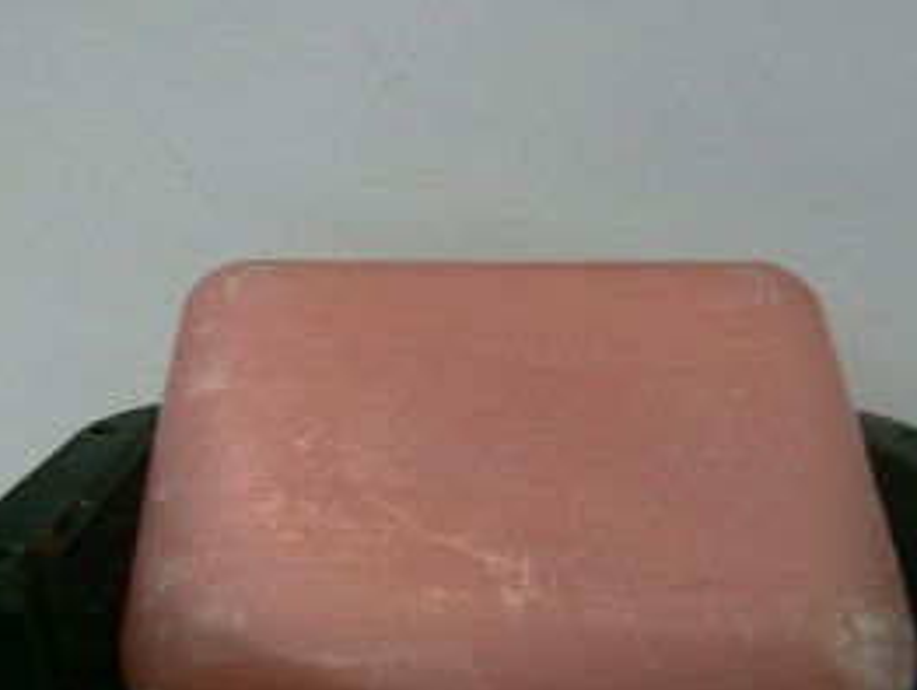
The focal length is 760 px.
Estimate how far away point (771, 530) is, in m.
0.071
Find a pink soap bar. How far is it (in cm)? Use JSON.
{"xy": [516, 513], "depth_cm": 7.2}
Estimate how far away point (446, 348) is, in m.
0.081
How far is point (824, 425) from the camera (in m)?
0.076
